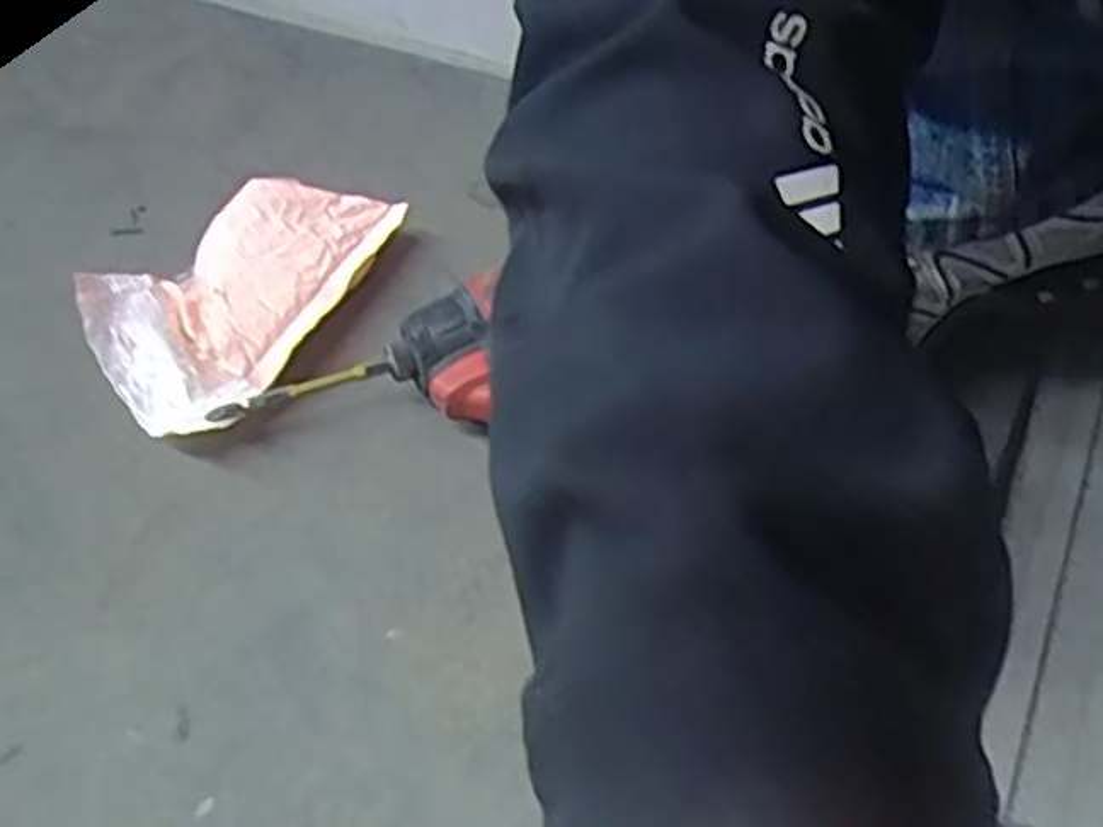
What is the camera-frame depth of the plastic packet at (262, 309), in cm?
55.7
